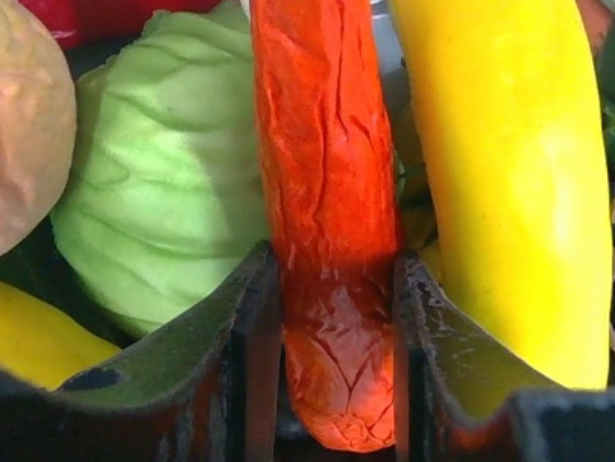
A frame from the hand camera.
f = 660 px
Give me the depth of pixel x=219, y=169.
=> Looks like 14.6 centimetres.
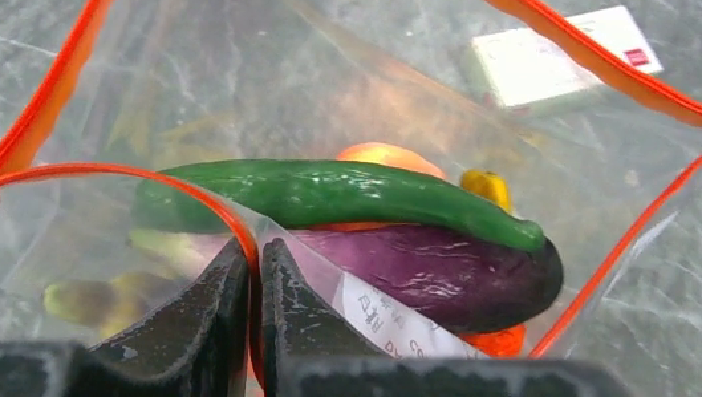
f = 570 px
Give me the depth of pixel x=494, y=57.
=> Looks like 38.6 centimetres.
